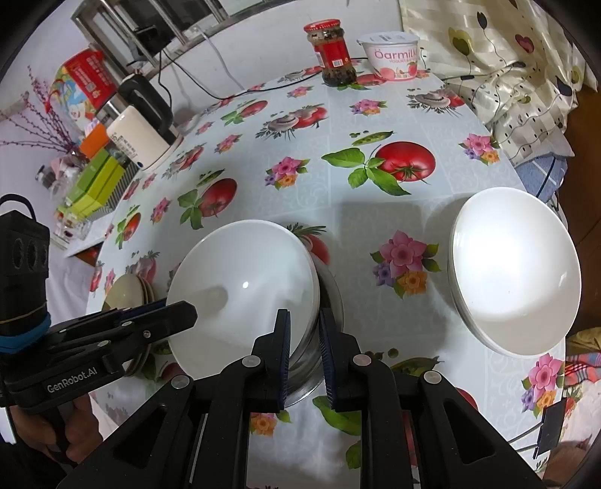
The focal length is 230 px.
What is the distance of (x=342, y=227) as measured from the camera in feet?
0.683

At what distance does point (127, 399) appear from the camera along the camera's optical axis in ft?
0.688

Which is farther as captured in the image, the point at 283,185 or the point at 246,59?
the point at 246,59

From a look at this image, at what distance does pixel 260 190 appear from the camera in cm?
27.2

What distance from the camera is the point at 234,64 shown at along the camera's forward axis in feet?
1.616

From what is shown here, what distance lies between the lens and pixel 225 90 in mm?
576

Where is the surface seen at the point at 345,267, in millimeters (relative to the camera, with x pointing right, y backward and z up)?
(38, -191, -10)

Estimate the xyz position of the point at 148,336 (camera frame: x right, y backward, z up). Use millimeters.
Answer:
(-90, -110, -48)

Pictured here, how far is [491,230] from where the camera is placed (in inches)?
4.58

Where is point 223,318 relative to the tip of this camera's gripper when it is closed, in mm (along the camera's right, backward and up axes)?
(-61, -41, -12)

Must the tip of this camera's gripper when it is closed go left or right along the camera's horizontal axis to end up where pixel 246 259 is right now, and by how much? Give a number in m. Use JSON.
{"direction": "left", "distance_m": 0.040}

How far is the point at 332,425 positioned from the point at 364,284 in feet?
0.378

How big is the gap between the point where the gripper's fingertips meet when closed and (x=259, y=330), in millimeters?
54

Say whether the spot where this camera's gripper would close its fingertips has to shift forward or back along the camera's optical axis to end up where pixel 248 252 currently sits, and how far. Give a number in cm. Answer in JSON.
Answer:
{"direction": "forward", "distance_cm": 3.5}

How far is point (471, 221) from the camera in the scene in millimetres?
113

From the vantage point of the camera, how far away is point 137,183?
0.484 metres

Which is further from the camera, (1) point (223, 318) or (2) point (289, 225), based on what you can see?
(2) point (289, 225)

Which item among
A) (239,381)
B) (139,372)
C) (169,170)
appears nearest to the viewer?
(239,381)

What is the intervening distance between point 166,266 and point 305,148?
0.243m

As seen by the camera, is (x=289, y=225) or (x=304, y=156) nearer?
(x=289, y=225)

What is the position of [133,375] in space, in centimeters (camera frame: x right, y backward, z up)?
(-22.7, -22.2, -16.3)

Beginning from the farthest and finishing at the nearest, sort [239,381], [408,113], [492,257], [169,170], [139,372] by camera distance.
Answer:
1. [169,170]
2. [408,113]
3. [139,372]
4. [492,257]
5. [239,381]

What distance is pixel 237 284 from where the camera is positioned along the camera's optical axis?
174 millimetres

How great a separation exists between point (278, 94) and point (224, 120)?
0.135 metres

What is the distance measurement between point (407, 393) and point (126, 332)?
0.445ft

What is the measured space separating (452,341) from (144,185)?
62.3 cm

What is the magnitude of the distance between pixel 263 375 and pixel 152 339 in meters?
0.085
